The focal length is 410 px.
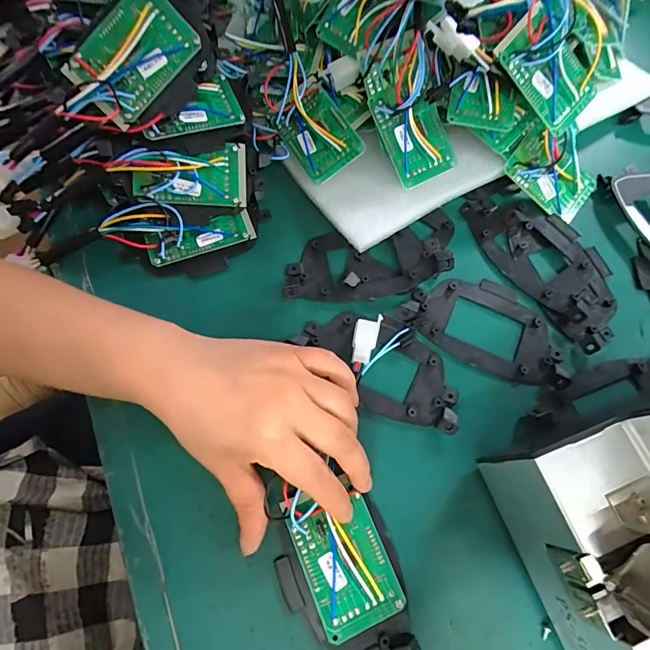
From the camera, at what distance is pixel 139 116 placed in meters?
0.289

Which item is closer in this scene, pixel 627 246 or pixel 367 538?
pixel 367 538

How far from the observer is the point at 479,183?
13.08 inches

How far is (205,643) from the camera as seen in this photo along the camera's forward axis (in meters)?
0.241

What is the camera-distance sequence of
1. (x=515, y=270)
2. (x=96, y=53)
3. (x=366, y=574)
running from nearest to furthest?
(x=366, y=574)
(x=96, y=53)
(x=515, y=270)

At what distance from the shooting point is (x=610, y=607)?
0.622ft

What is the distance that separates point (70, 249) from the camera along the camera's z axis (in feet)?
1.013

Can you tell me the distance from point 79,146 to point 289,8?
0.701 feet

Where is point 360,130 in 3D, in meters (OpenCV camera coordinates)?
(0.030, -0.165, 0.348)

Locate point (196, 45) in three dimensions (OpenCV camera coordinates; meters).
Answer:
(-0.087, -0.189, 0.278)

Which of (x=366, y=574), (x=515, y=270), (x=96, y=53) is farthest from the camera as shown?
(x=515, y=270)

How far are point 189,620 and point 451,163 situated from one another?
0.366 m

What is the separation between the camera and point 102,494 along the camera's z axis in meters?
0.371

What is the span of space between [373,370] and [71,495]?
0.267 m

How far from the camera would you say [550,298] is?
31.7 cm

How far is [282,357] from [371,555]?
0.132m

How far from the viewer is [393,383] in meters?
0.291

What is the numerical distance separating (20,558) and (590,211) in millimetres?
514

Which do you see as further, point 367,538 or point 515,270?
point 515,270

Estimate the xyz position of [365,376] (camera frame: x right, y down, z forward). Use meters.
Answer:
(0.029, 0.036, 0.290)

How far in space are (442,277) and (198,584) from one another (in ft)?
0.883

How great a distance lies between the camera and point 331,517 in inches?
9.76

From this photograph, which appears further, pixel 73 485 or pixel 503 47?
pixel 73 485
